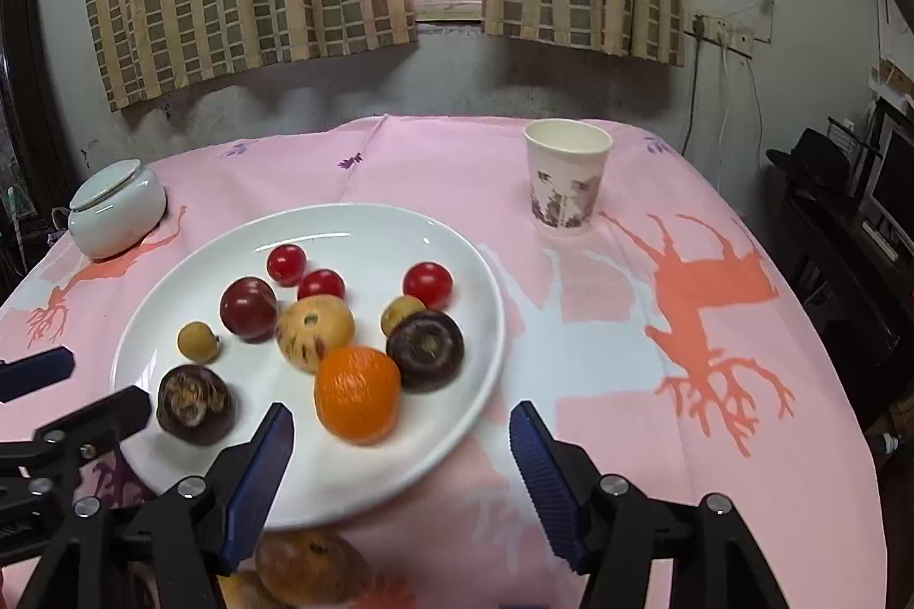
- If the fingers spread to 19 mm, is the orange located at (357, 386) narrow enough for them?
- no
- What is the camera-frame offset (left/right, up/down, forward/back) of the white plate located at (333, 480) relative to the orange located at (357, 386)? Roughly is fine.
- left 14 mm, down 50 mm, forward 7 mm
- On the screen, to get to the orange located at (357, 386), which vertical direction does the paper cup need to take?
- down
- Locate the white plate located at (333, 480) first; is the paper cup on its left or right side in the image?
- right
